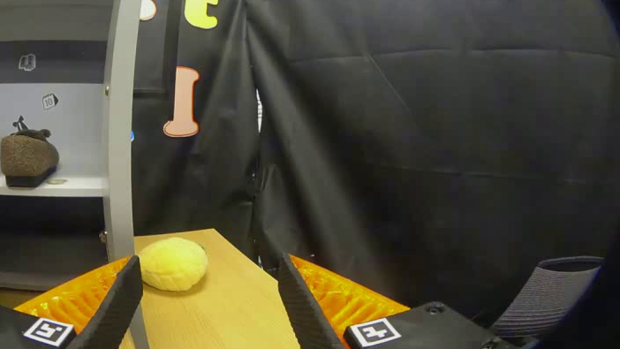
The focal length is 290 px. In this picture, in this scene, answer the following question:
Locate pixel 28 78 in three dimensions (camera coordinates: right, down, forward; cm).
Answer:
(-60.8, -23.7, 35.5)

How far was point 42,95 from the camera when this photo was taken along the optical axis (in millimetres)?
394

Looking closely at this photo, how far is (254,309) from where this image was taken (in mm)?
596

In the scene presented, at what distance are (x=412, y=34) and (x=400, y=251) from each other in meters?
0.728

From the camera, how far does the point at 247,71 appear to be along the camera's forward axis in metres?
1.108

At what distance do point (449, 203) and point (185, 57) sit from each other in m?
1.087

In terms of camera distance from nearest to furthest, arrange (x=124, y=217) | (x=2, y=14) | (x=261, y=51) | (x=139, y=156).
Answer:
1. (x=124, y=217)
2. (x=2, y=14)
3. (x=139, y=156)
4. (x=261, y=51)

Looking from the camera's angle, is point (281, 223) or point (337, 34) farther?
point (281, 223)

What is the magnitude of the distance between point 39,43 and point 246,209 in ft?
3.472

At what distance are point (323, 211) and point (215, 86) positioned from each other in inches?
27.74

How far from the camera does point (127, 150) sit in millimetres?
147

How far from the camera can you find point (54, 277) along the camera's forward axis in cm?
29.4

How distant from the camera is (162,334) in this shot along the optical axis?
42.8 cm

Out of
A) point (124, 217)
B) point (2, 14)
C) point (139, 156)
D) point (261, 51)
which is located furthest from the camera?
point (261, 51)

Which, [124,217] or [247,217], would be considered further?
[247,217]

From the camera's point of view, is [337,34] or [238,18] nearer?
[337,34]

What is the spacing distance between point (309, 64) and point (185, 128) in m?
0.536

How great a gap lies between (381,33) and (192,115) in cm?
76.9

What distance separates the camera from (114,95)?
132 mm

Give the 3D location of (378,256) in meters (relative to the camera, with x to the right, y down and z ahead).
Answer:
(0.248, 0.309, 0.905)

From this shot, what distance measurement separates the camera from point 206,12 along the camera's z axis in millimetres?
969

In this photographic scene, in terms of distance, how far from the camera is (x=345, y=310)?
3.97 inches

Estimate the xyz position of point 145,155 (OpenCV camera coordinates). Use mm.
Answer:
(-568, -65, 859)
